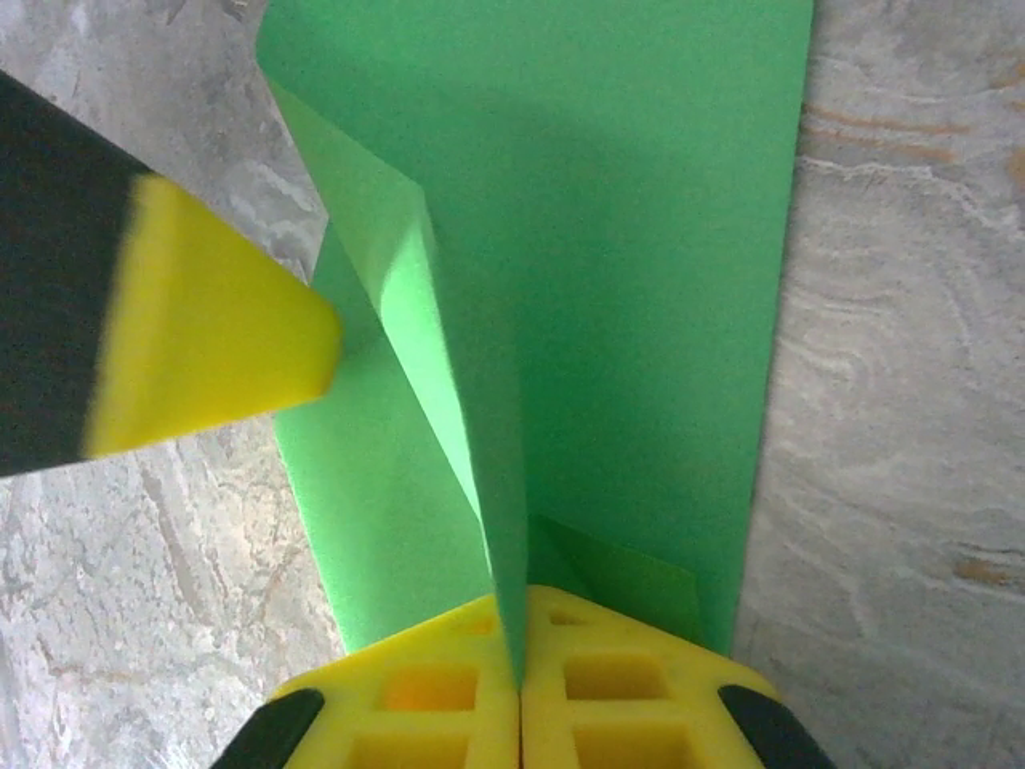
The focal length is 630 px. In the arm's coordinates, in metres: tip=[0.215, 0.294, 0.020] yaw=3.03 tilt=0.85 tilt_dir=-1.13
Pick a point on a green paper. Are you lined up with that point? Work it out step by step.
Green paper: at (596, 148)
Where the gripper would land, going straight down: (537, 618)
Gap right in the picture ≈ 0.017 m
Gap up in the picture ≈ 0.074 m
Picture right, in the arm's axes = (cos(yaw), sin(yaw)) = (cos(3.03), sin(3.03)) = (-0.994, 0.111)
Picture up, in the arm's axes = (-sin(yaw), cos(yaw)) = (-0.111, -0.994)
Move = gap right × picture right + gap up × picture up = 0.017 × (-0.994, 0.111) + 0.074 × (-0.111, -0.994) = (-0.025, -0.072) m
Target = tip + move = (0.215, 0.294) + (-0.025, -0.072) = (0.190, 0.222) m
Distance to move = √((-0.025)² + (-0.072)²) = 0.076 m
Lined up (within 0.02 m)? 0.076 ≥ 0.02, so no
